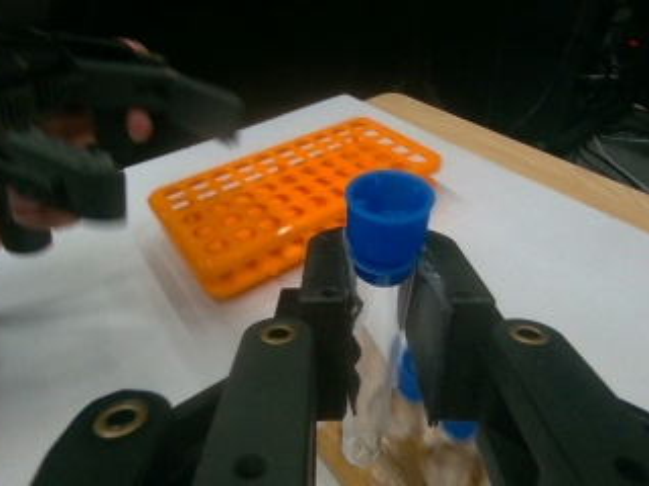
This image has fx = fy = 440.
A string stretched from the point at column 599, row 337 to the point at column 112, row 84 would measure 13.2 inches.
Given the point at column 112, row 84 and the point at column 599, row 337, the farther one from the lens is the point at column 599, row 337.
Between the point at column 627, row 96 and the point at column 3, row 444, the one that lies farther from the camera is the point at column 627, row 96.
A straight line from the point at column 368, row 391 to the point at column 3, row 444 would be 11.0 inches long.
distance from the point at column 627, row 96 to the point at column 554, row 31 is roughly 28.3 inches
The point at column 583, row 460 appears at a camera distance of 1.8 inches.
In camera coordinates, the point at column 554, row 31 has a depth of 51.5 inches.
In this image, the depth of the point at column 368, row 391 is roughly 3.8 inches.
